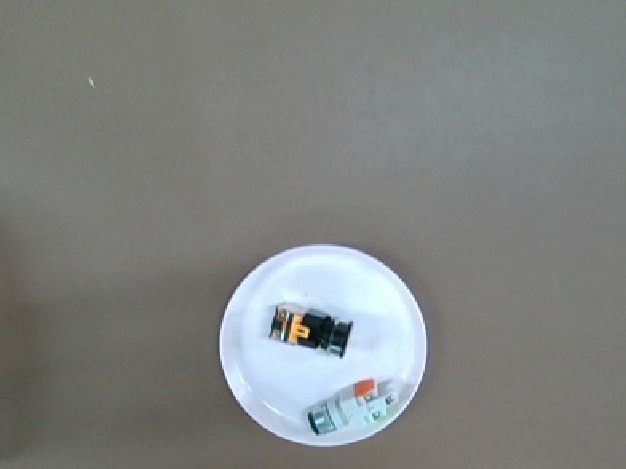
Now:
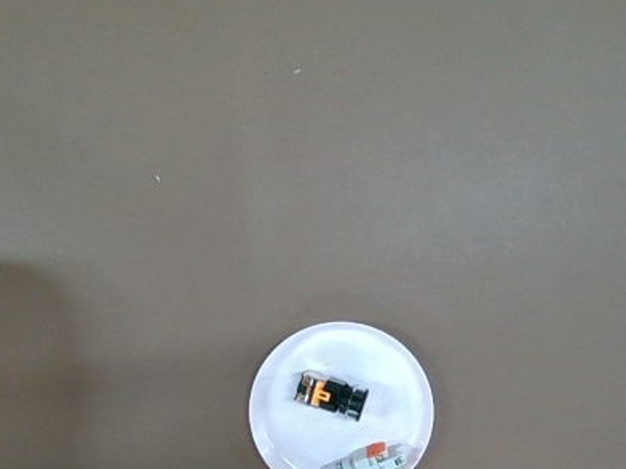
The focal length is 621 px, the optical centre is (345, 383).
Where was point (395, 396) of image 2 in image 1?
[383, 327]
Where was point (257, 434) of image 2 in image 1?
[231, 377]
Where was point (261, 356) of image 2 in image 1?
[229, 288]
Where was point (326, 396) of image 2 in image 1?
[305, 331]
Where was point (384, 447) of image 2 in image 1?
[372, 384]
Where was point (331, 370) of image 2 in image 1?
[310, 301]
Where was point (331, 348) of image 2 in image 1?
[309, 276]
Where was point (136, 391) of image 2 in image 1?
[92, 335]
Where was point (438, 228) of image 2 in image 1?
[426, 129]
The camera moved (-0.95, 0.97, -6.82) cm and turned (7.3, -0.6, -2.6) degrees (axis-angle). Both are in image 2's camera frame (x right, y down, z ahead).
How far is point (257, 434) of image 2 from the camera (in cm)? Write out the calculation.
In image 1: (231, 377)
Lens distortion: small
With the camera's turn undone = (231, 377) rotated by (-7.3, 0.6, 2.6) degrees = (236, 451)
Disparity in x = 236 - 257 = -21 px
Pixels from centre = 236 - 345 = -109 px
Depth = (focal length * move right - pixels from centre * move ahead) / disparity = (621 * (-0.95) - (-109) * (-6.82)) / (-21) = (-589.95 - 743.38) / (-21) = -1333.33 / (-21) = 63.5 cm
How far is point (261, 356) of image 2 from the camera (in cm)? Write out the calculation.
In image 1: (229, 288)
Lens distortion: small
With the camera's turn undone = (229, 288) rotated by (-7.3, 0.6, 2.6) degrees = (240, 363)
Disparity in x = 240 - 261 = -21 px
Pixels from centre = 240 - 345 = -105 px
Depth = (focal length * move right - pixels from centre * move ahead) / disparity = (621 * (-0.95) - (-105) * (-6.82)) / (-21) = (-589.95 - 716.1) / (-21) = -1306.05 / (-21) = 62.2 cm
